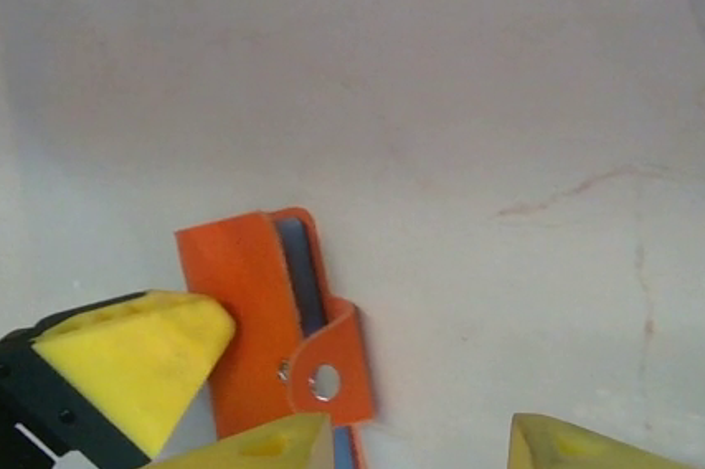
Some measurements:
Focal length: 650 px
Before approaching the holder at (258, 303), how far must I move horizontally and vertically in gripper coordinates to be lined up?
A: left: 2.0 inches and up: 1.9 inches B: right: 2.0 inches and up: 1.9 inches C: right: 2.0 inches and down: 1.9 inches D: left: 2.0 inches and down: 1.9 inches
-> D
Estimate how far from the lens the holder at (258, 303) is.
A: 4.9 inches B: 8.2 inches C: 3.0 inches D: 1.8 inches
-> B
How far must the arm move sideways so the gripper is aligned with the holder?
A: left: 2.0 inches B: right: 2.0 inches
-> A
